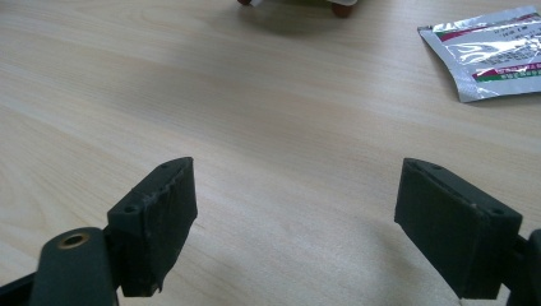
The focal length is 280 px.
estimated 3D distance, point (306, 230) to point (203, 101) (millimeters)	105
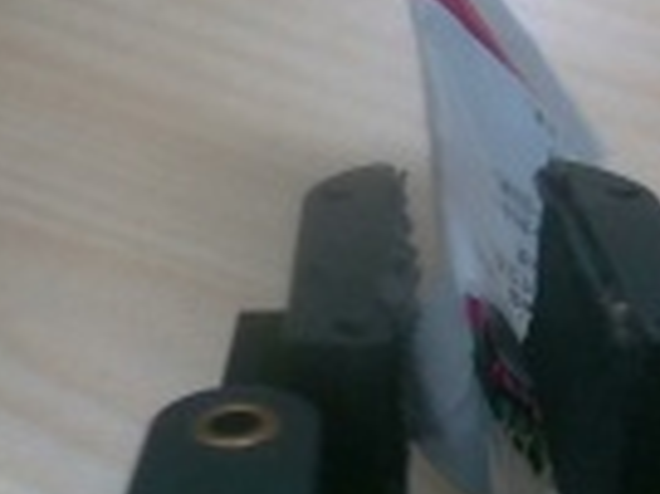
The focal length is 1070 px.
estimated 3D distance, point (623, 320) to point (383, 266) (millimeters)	20
